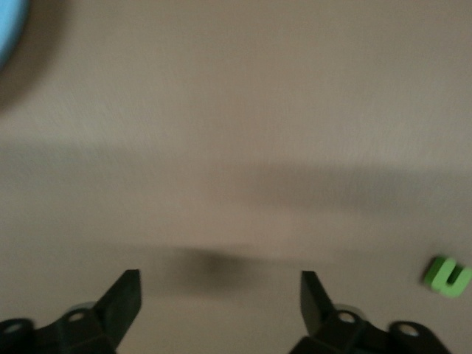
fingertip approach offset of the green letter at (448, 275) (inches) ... 1.3
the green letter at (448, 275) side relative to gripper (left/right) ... right
